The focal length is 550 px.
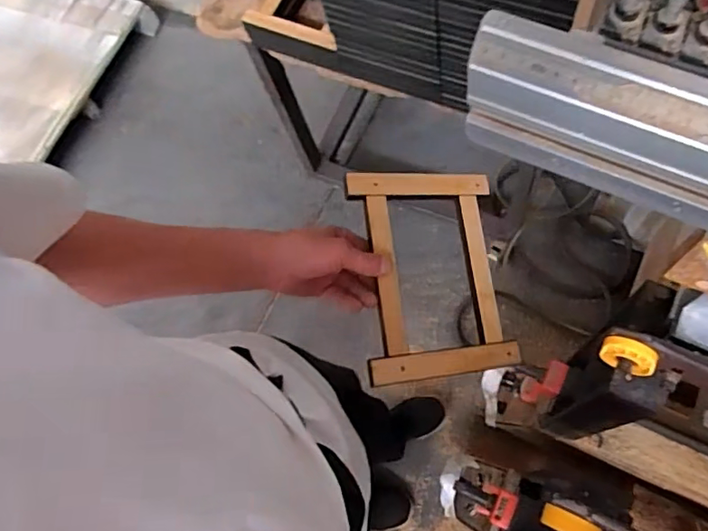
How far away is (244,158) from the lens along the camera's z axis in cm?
206.9

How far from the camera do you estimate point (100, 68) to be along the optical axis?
7.386 ft

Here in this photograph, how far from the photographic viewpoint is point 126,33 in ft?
7.271

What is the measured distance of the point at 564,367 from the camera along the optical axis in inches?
33.36

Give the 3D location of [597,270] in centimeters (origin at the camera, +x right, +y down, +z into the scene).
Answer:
(71.5, 1.5, 153.1)

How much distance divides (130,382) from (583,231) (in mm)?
1553

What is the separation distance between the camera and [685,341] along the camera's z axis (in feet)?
1.491

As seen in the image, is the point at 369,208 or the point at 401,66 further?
the point at 401,66

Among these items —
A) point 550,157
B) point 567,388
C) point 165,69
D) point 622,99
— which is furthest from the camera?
point 165,69

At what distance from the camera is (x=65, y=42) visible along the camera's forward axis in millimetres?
2264

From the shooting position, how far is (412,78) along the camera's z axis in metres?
0.938

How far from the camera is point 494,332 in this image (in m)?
0.642

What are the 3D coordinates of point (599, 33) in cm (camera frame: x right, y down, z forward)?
(12.8, -12.1, 27.3)

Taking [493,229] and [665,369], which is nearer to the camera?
[665,369]

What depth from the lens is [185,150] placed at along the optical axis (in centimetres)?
216.5

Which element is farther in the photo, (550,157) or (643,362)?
(643,362)

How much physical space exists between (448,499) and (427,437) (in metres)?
0.457

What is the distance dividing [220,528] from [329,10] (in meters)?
0.824

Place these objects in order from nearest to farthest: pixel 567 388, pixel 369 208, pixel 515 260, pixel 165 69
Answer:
1. pixel 369 208
2. pixel 567 388
3. pixel 515 260
4. pixel 165 69

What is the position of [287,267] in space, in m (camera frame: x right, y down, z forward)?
(-0.064, 0.002, 0.564)

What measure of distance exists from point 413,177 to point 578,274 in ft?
3.531

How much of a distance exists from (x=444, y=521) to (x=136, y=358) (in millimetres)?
1278

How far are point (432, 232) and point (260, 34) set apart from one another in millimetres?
852
